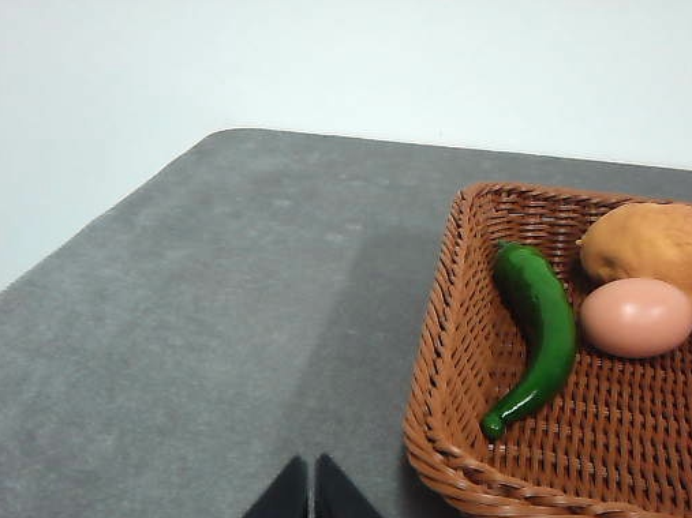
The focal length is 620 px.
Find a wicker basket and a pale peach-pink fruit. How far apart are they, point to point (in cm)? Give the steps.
Wicker basket: pixel (451, 406), depth: about 24.7 cm
Pale peach-pink fruit: pixel (636, 316), depth: about 32.4 cm
Gap across the image: about 11.9 cm
Depth gap = 32.4 - 24.7 = 7.7 cm
Straight-line distance = sqrt(gap across the image^2 + depth gap^2) = sqrt(11.9^2 + 7.7^2) = 14.2 cm
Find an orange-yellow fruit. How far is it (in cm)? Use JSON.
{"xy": [665, 254], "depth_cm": 35.0}
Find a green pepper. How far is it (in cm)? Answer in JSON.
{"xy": [537, 331], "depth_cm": 32.8}
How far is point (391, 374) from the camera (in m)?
0.340
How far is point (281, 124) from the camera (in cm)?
71.3
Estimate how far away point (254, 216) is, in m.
0.519
